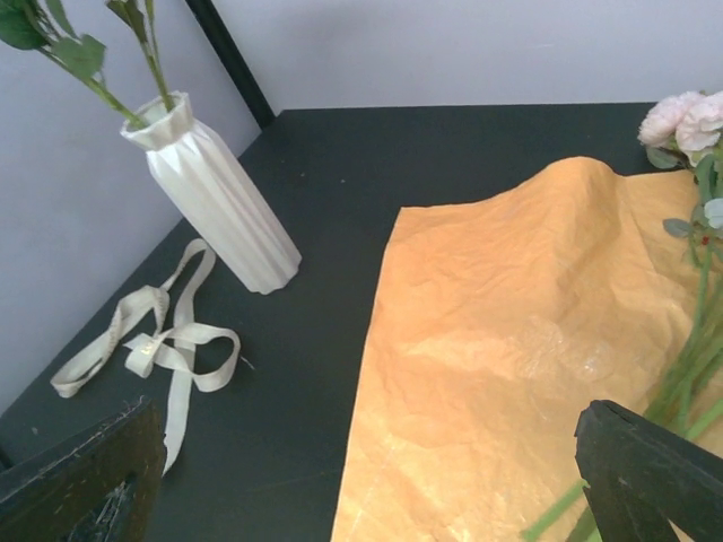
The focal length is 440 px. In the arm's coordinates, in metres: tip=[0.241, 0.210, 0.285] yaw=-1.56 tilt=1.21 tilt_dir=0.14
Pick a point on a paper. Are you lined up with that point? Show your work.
Paper: at (533, 302)
Going straight down, the gripper lands: below the image
Offset right in the image ≈ 0.068 m
Offset up in the image ≈ 0.202 m
Image right, in the arm's axes = (cos(yaw), sin(yaw)) = (cos(-1.56), sin(-1.56)) = (0.011, -1.000)
Image up, in the arm's axes = (-sin(yaw), cos(yaw)) = (1.000, 0.011)
Move = offset right × image right + offset up × image up = 0.068 × (0.011, -1.000) + 0.202 × (1.000, 0.011) = (0.203, -0.066) m
New position = tip + move = (0.241, 0.210) + (0.203, -0.066) = (0.444, 0.144) m
Distance to move = √(0.203² + (-0.066)²) = 0.213 m
Lined up (within 0.02 m)? 0.213 ≥ 0.02, so no
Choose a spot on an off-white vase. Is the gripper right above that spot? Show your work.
Off-white vase: at (192, 163)
Going straight down, the gripper lands: below the image
Offset right in the image ≈ -0.205 m
Offset up in the image ≈ 0.319 m
Image right, in the arm's axes = (cos(yaw), sin(yaw)) = (cos(-1.56), sin(-1.56)) = (0.011, -1.000)
Image up, in the arm's axes = (-sin(yaw), cos(yaw)) = (1.000, 0.011)
Move = offset right × image right + offset up × image up = -0.205 × (0.011, -1.000) + 0.319 × (1.000, 0.011) = (0.317, 0.209) m
New position = tip + move = (0.241, 0.210) + (0.317, 0.209) = (0.558, 0.419) m
Distance to move = √(0.317² + 0.209²) = 0.380 m
Lined up (within 0.02 m)? 0.380 ≥ 0.02, so no
